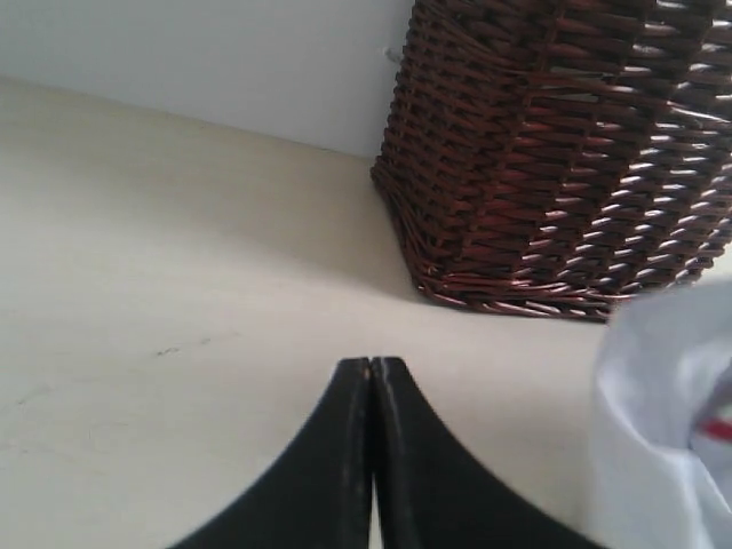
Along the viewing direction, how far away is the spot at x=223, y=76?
About 61.9 cm.
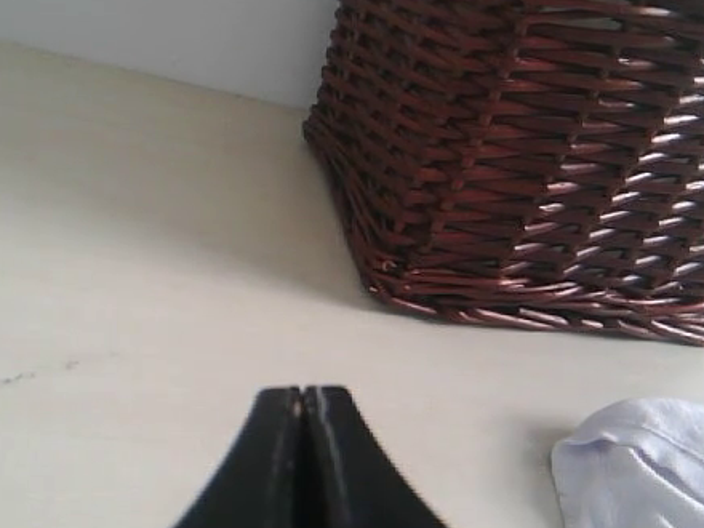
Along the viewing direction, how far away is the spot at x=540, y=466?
About 41.0 cm.
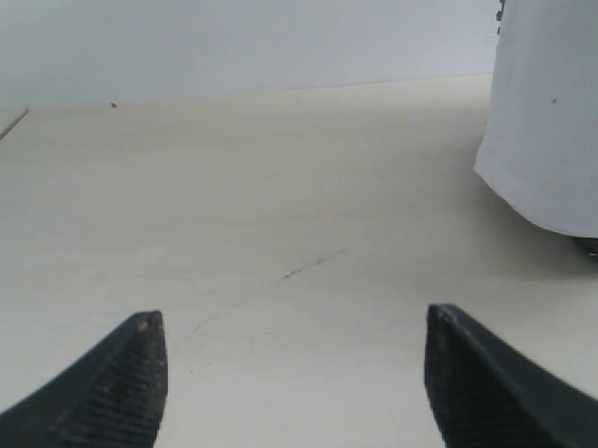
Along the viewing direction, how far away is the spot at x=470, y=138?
About 53.3 cm.
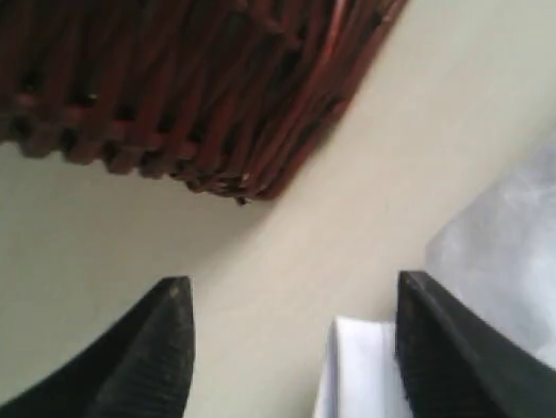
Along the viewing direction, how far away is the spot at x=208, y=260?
About 25.4 cm.
